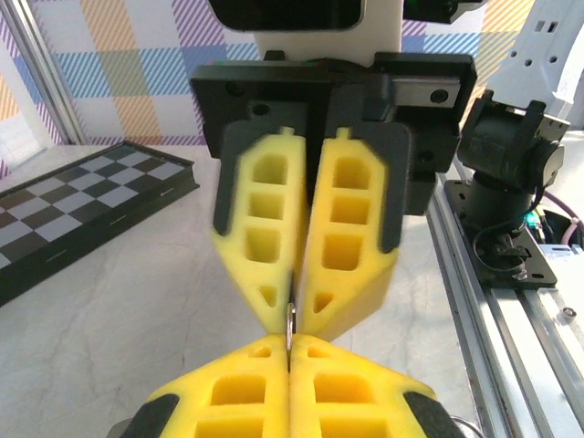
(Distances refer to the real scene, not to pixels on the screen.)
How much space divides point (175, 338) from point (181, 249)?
0.130m

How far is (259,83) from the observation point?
0.120 metres

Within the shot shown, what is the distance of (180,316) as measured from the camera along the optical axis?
35.1 cm

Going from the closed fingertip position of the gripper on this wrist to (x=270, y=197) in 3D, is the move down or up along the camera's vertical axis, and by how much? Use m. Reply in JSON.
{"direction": "up", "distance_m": 0.042}

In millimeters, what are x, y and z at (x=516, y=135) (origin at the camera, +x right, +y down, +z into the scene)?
(209, -77, 322)

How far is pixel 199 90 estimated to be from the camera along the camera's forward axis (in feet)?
0.414

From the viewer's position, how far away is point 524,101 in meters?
0.323

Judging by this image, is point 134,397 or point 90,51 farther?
point 90,51

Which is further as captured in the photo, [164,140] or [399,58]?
[164,140]

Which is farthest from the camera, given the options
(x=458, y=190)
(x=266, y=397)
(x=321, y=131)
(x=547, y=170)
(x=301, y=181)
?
(x=458, y=190)

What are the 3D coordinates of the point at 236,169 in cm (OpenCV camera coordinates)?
(-1.5, -1.6, 11.1)

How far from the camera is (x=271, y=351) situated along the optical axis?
8.2 cm

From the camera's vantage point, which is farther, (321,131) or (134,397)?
(134,397)

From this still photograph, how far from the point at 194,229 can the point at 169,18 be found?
0.428 m

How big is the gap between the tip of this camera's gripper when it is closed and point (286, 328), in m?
0.007

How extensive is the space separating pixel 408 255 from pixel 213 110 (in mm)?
323

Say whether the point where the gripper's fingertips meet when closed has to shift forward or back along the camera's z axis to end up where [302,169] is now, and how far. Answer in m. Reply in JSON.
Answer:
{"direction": "forward", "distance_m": 0.017}

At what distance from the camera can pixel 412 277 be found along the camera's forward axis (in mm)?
373

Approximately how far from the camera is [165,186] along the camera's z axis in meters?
0.501

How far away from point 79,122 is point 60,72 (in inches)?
4.15

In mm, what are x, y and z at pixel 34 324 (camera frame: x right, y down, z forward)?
(-252, 104, 354)

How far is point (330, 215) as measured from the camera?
0.103 metres

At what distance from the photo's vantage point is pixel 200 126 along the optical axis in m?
0.757

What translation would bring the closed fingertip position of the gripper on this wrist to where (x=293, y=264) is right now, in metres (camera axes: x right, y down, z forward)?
(0.001, -0.023, 0.010)

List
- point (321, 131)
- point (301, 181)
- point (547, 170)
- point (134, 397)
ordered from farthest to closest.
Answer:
point (547, 170) > point (134, 397) > point (321, 131) > point (301, 181)

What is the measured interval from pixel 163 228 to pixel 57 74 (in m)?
0.504

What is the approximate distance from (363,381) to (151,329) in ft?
1.032
